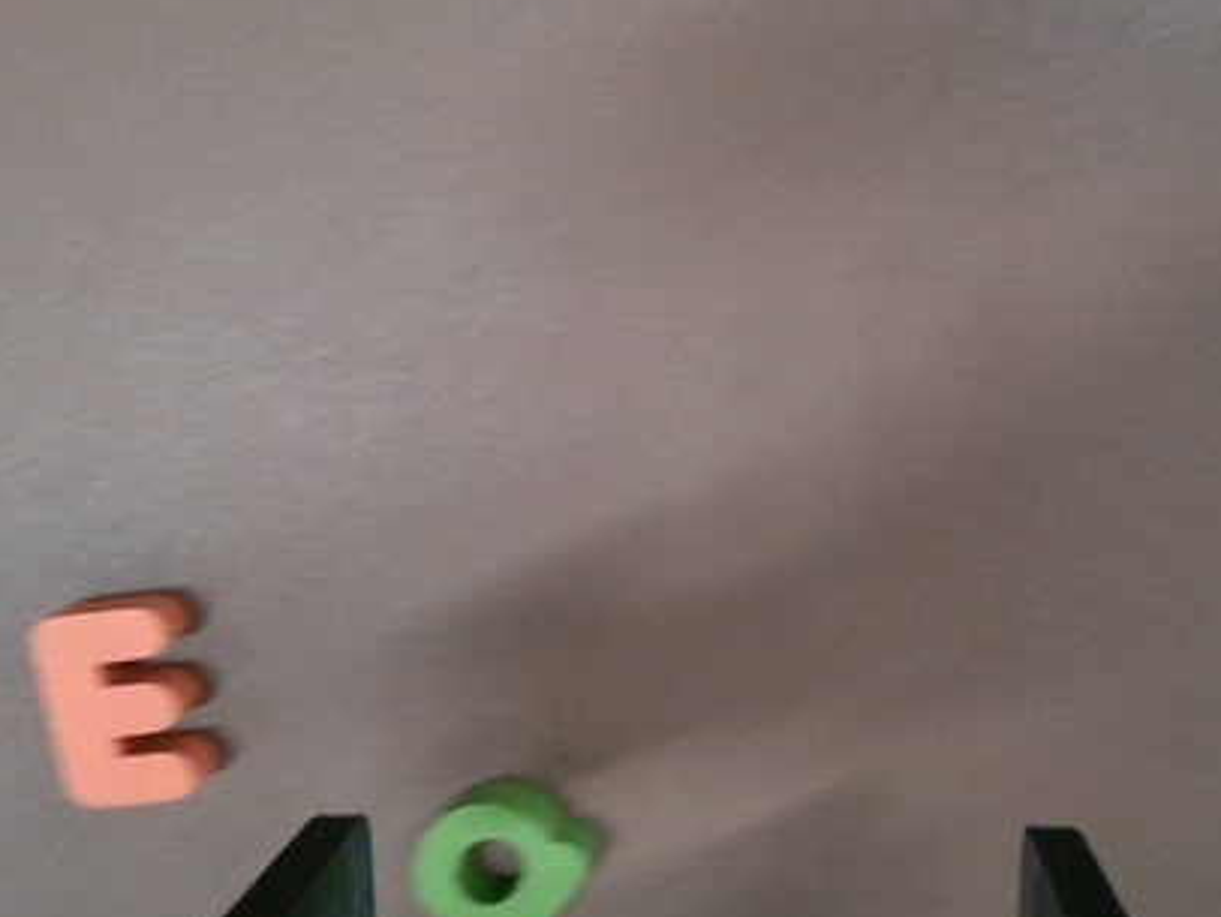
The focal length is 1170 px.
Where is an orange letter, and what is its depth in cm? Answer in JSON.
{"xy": [115, 705], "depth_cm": 17.6}
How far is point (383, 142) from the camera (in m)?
0.17
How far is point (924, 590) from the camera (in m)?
0.18
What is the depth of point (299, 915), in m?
0.13
